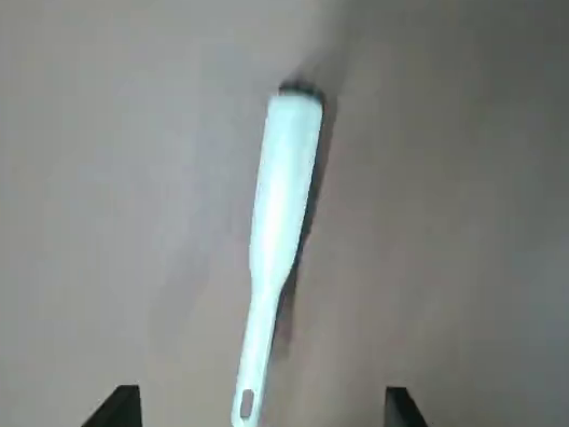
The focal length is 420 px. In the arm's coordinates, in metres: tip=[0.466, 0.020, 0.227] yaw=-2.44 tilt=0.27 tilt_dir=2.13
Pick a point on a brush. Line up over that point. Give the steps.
Brush: pixel (280, 208)
Spot straight below the gripper: (290, 231)
Gap right in the picture ≈ -0.007 m
Gap up in the picture ≈ 0.019 m
Picture right, in the arm's axes = (cos(yaw), sin(yaw)) = (cos(-2.44), sin(-2.44)) = (-0.764, -0.645)
Picture up, in the arm's axes = (-sin(yaw), cos(yaw)) = (0.645, -0.764)
Move = gap right × picture right + gap up × picture up = -0.007 × (-0.764, -0.645) + 0.019 × (0.645, -0.764) = (0.018, -0.010) m
Goal = tip + move = (0.466, 0.020) + (0.018, -0.010) = (0.484, 0.010) m
Length of the move = √(0.018² + (-0.010)²) = 0.021 m
Lined up before moving (within 0.02 m)? 0.021 ≥ 0.02, so no
